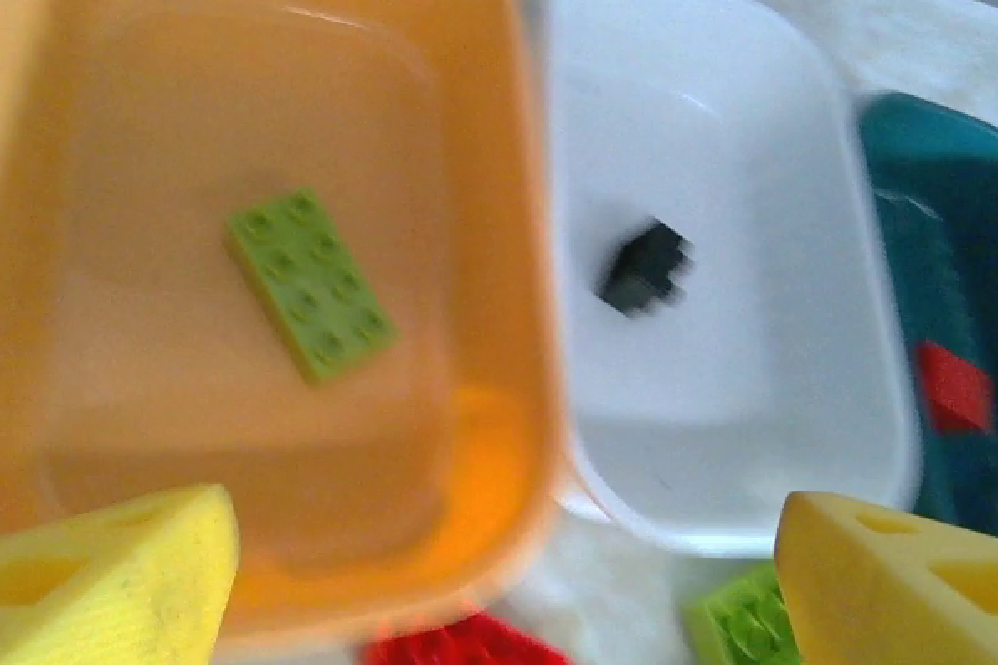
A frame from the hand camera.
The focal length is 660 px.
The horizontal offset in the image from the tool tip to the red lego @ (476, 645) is 0.9 cm to the left.
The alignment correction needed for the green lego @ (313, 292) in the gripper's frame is 6.6 cm to the left and 3.0 cm down.
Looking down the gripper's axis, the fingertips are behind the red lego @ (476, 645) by 6.9 cm.
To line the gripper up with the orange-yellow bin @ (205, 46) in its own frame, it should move 11.9 cm to the left and 4.2 cm up.
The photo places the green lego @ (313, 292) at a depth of 22.4 cm.
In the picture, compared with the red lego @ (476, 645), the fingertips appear higher.
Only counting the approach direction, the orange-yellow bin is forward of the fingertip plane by 20.2 cm.
